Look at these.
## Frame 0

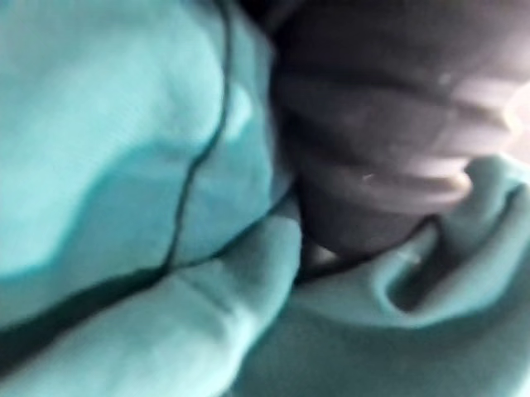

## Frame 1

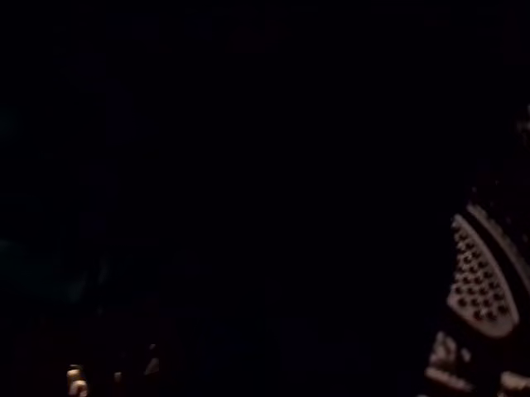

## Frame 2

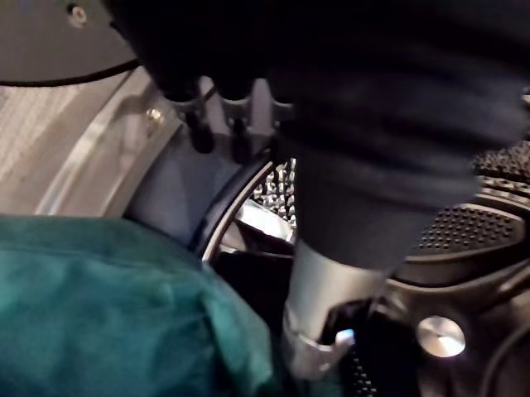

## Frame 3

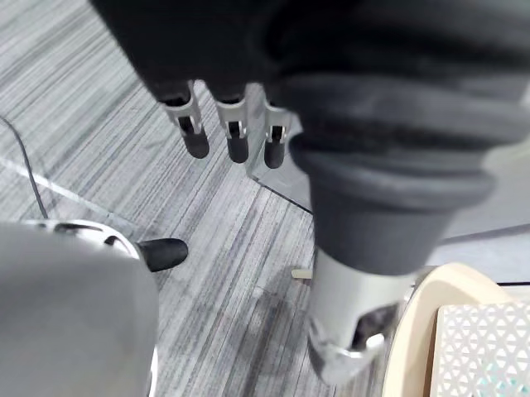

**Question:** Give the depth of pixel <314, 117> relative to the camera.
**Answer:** 54 mm

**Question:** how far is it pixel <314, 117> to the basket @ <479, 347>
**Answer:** 303 mm

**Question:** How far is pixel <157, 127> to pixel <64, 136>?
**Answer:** 196 mm

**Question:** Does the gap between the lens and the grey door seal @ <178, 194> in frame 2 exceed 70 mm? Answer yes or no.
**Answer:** yes

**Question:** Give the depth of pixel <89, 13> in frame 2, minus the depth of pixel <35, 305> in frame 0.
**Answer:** 80 mm

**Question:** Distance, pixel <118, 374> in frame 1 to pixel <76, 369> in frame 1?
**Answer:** 11 mm

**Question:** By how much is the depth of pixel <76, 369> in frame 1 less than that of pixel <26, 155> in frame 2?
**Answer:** 77 mm

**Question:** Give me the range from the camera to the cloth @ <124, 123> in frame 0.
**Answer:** 67 mm

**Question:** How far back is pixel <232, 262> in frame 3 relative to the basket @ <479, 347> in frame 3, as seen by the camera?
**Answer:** 397 mm

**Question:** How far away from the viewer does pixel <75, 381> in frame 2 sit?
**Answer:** 66 mm

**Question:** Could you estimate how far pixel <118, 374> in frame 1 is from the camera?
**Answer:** 60 mm

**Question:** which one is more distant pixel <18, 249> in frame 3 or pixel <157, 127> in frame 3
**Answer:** pixel <157, 127> in frame 3

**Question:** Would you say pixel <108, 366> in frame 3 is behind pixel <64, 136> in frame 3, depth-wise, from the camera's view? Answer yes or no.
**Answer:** no

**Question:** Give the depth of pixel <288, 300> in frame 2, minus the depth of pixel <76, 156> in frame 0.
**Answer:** 22 mm

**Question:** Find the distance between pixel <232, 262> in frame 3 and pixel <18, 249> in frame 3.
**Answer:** 526 mm

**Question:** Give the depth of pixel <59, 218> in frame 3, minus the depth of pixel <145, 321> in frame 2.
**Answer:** 443 mm

